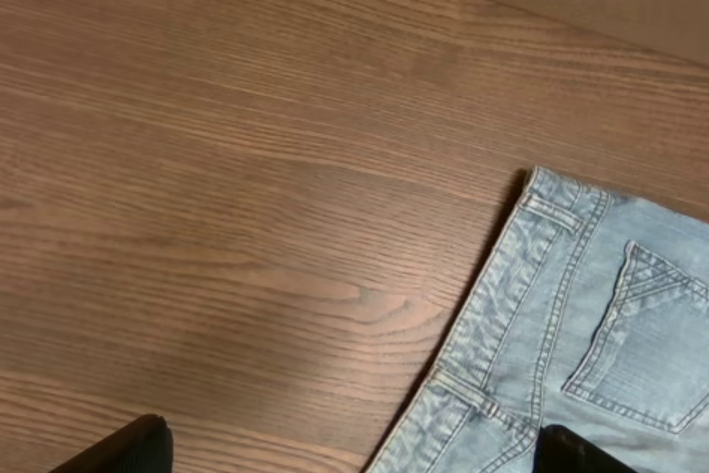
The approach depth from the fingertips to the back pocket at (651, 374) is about 0.244 m.
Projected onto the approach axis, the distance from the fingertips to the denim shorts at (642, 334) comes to 0.260 m.
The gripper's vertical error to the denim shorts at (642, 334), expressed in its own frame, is 0.147 m down.
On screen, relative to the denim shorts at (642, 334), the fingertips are lower.
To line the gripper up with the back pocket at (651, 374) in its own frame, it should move 0.239 m to the right and 0.176 m down.
